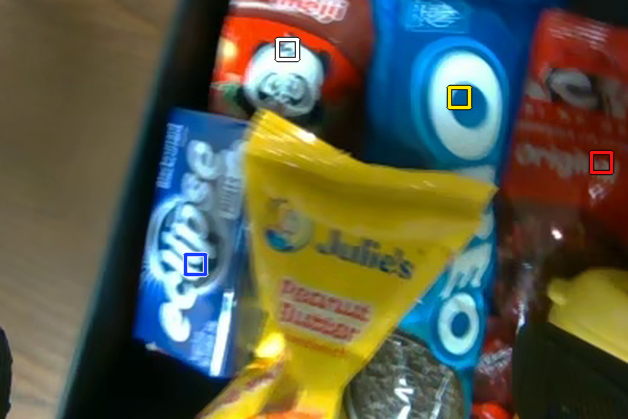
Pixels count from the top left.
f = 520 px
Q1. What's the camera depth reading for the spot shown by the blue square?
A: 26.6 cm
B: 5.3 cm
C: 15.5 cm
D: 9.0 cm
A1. C: 15.5 cm

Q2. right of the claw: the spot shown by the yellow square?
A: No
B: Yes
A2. B: Yes

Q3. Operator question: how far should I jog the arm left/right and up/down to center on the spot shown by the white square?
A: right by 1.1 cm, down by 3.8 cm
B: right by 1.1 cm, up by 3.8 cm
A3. B: right by 1.1 cm, up by 3.8 cm

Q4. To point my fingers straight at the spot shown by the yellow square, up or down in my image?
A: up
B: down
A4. A: up

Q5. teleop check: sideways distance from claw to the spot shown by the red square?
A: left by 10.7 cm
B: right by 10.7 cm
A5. B: right by 10.7 cm

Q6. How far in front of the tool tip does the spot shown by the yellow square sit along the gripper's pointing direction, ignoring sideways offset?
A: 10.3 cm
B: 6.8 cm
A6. B: 6.8 cm

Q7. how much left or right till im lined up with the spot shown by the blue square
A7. left by 1.8 cm

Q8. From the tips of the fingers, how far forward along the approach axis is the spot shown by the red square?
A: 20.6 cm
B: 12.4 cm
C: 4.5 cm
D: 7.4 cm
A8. D: 7.4 cm

